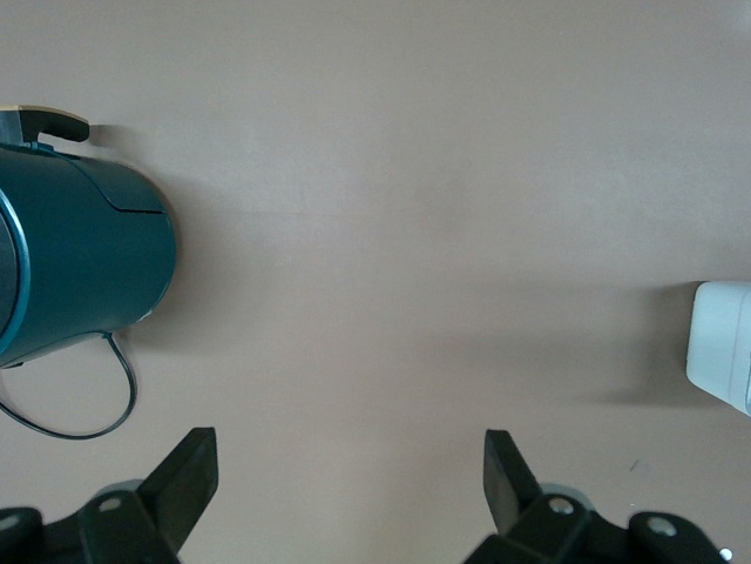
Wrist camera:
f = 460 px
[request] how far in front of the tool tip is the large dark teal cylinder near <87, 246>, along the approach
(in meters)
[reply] 0.288 m
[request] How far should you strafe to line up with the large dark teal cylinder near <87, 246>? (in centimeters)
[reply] Left: 27.8 cm
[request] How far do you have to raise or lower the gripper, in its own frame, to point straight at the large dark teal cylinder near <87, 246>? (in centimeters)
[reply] Up: 7.8 cm
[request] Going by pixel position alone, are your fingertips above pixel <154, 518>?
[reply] Yes
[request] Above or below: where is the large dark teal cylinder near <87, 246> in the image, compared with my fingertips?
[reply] Above
